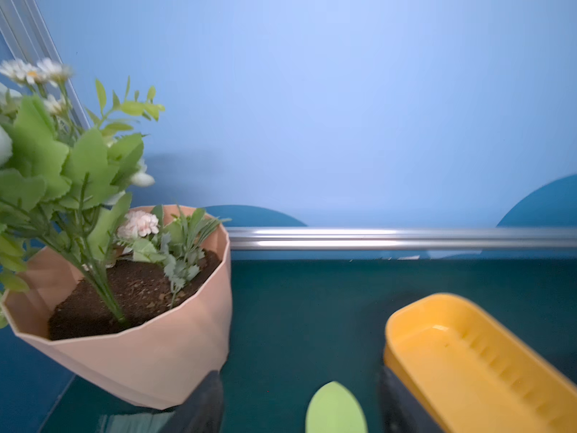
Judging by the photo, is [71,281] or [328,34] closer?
[71,281]

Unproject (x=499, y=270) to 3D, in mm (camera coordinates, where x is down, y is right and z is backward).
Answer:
(97, 411, -447)

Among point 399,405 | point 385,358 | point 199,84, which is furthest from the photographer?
point 199,84

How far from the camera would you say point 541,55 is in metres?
0.338

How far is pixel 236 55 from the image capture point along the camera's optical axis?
347 millimetres

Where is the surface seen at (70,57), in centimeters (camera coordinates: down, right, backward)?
(-20.3, -29.7, -35.7)

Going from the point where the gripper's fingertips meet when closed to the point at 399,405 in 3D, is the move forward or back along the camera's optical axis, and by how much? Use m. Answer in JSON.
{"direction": "back", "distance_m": 0.021}

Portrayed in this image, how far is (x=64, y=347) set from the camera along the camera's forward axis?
17.9 centimetres

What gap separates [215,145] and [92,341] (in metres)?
0.302

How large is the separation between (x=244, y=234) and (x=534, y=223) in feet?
1.952

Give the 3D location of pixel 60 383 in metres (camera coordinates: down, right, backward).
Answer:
(0.198, -0.290, -0.311)

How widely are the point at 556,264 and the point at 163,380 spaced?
0.697 m

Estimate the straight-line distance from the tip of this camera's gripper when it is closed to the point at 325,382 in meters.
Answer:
0.264

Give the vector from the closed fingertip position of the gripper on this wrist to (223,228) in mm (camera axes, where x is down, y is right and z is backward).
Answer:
(-41, -80, -194)

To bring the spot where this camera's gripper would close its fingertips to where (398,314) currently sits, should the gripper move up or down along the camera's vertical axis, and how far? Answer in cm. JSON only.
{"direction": "down", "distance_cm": 6.9}

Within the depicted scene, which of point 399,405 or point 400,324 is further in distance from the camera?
point 400,324

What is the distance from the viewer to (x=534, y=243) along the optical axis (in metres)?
0.445

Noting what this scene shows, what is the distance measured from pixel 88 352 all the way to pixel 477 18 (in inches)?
21.15

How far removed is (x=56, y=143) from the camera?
178mm

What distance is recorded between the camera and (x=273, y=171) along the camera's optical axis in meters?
0.432

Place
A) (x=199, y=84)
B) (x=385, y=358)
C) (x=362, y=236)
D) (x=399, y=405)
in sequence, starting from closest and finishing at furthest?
(x=399, y=405) → (x=385, y=358) → (x=199, y=84) → (x=362, y=236)

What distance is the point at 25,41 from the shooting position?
33.8 cm

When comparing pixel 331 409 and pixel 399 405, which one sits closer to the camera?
pixel 399 405

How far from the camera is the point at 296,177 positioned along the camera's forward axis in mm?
437

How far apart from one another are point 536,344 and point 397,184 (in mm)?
306

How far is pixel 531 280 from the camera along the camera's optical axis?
0.426 m

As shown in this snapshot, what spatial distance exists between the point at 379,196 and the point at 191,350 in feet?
1.243
